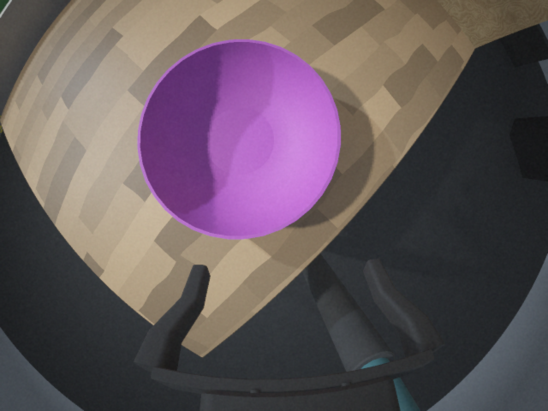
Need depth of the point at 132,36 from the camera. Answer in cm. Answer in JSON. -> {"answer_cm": 18.8}
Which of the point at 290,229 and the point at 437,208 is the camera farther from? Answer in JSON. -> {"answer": "point at 437,208"}
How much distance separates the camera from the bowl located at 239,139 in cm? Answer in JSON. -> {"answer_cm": 22.3}
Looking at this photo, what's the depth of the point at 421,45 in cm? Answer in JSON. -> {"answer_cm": 21.9}
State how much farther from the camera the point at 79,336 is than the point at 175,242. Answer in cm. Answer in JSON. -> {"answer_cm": 90.1}
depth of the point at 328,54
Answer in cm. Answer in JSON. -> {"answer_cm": 21.6}
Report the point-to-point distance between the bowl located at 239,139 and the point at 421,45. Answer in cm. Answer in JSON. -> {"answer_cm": 31.1}
